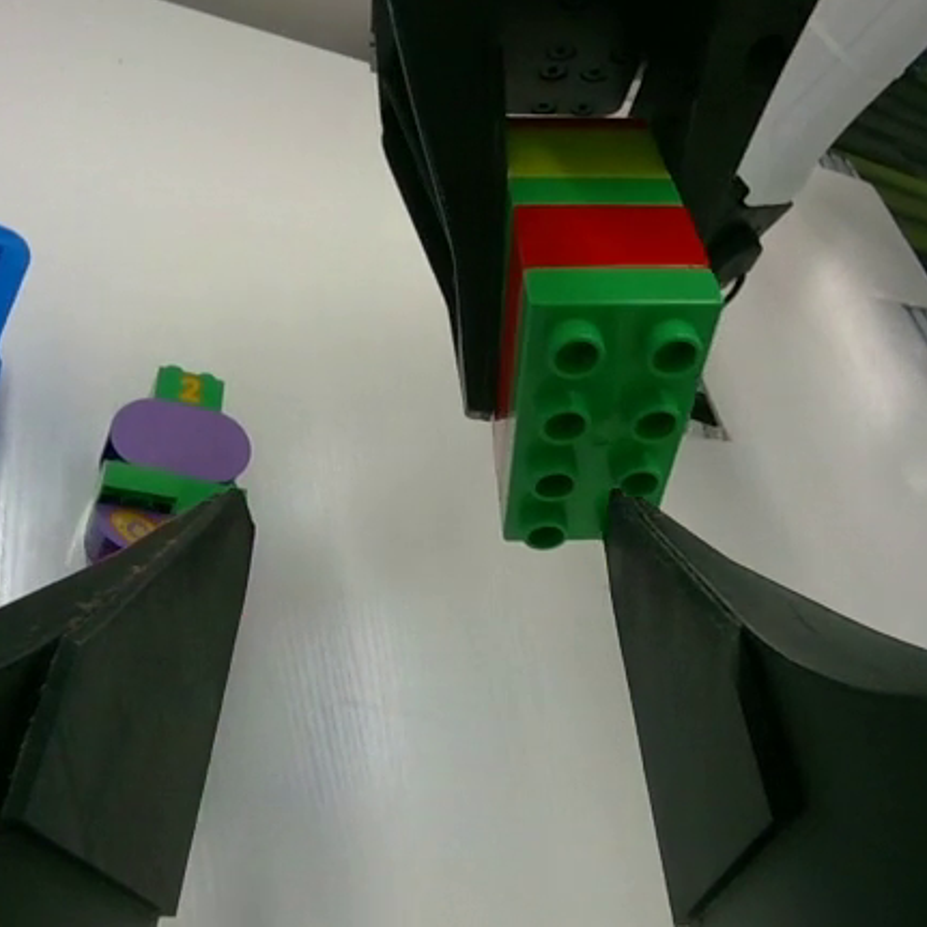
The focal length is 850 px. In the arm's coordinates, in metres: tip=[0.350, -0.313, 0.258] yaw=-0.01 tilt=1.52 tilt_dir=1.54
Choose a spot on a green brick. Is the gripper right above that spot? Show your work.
Green brick: at (614, 336)
Going straight down, the gripper lands at: (181, 804)
Offset right in the image: about 0.018 m
Offset up in the image: about 0.018 m
Image right, in the arm's axes = (cos(yaw), sin(yaw)) = (cos(-0.01), sin(-0.01)) = (1.000, -0.010)
Image up, in the arm's axes = (-sin(yaw), cos(yaw)) = (0.010, 1.000)
Move = offset right * image right + offset up * image up = 0.018 * (1.000, -0.010) + 0.018 * (0.010, 1.000) = (0.018, 0.018) m
Target = tip + move = (0.350, -0.313) + (0.018, 0.018) = (0.368, -0.295) m
Length of the move = sqrt(0.018^2 + 0.018^2) = 0.025 m
Lined up (within 0.02 m)? 0.025 >= 0.02, so no
